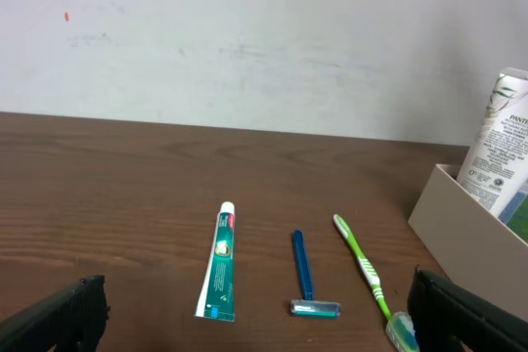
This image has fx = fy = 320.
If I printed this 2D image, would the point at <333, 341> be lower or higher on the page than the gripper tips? lower
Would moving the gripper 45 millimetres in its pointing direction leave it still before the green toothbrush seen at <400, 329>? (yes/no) yes
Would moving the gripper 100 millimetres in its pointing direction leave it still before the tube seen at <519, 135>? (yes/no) yes
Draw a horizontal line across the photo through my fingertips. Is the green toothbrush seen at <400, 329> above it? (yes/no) no
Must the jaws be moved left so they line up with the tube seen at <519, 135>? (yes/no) no
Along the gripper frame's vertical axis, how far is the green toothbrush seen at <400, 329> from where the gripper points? down by 159 millimetres
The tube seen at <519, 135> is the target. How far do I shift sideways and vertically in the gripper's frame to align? right by 254 millimetres, down by 24 millimetres
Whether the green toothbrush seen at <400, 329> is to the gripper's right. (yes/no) yes
